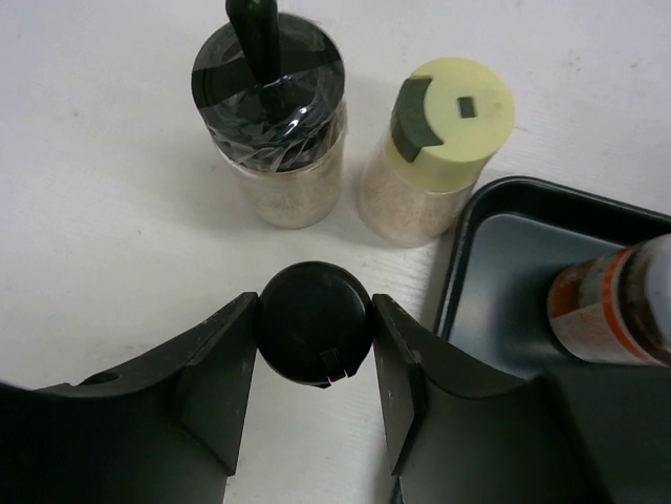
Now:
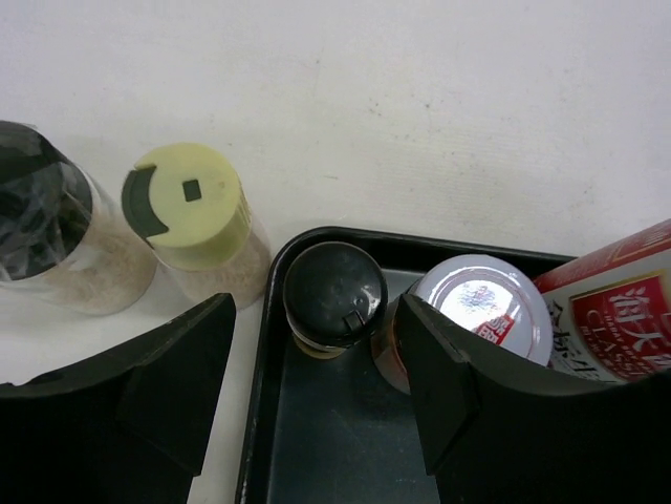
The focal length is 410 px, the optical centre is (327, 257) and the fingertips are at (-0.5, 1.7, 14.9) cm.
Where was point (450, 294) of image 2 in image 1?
out of view
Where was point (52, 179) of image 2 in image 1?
[334, 76]
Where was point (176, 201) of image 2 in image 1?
[451, 115]
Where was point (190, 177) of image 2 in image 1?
[466, 94]
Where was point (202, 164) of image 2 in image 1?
[479, 82]
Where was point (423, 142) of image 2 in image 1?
[623, 105]
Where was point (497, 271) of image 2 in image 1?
out of view
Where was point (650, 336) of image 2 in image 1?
out of view
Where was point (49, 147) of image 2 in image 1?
[331, 45]
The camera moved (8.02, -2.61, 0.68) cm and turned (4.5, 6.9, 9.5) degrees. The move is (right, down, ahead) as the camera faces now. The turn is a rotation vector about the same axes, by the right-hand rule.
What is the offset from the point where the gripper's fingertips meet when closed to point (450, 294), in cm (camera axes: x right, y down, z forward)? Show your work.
In image 1: out of view, so can't triangulate
Estimated depth ≈ 17.1 cm
Right of the camera = (x - centre x) × depth / focal length = (450 - 327) × 17.1 / 410 = 5.1 cm
Down from the camera = (y - centre y) × depth / focal length = (294 - 257) × 17.1 / 410 = 1.5 cm
From the fingertips = (right, down, depth) - fingertips = (5.1, 1.5, 17.1) - (-0.5, 1.7, 14.9) = (5.6, -0.2, 2.2) cm
If I closed now, would that point be between the fingertips? no
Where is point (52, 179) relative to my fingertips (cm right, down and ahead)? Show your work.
In image 1: (334, 76)
Lens distortion: small
Corrected for the turn = (334, 76) rotated by (-4.5, -6.9, -9.5) degrees = (258, 117)
Parallax in x = 258 - 52 = 206 px
Pixels from centre = 258 - 327 = -69 px
Depth = (focal length × move right - pixels from centre × move ahead) / parallax = (410 × 8.02 - (-69) × 0.68) / 206 = (3288.2 - (-46.92)) / 206 = 3335.12 / 206 = 16.2 cm
Right of the camera ≈ -11.0 cm
Down from the camera ≈ -3.2 cm
From the fingertips = (right, down, depth) - fingertips = (-11.0, -3.2, 16.2) - (-0.5, 1.7, 14.9) = (-10.5, -4.9, 1.3) cm
If I closed now, would that point be between the fingertips? no
